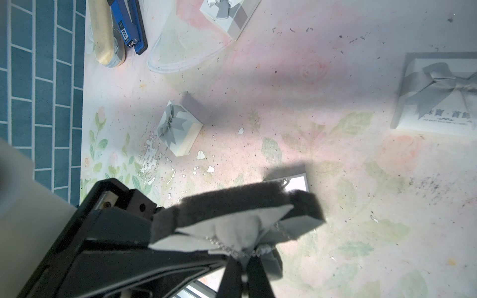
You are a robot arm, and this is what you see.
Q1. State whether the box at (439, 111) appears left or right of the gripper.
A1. Right

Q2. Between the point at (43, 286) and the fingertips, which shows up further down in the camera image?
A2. The point at (43, 286)

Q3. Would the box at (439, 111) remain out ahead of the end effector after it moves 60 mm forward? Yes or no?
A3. Yes

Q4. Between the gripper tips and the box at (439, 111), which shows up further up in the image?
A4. The box at (439, 111)

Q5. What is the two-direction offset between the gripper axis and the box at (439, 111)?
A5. Right 216 mm, up 46 mm

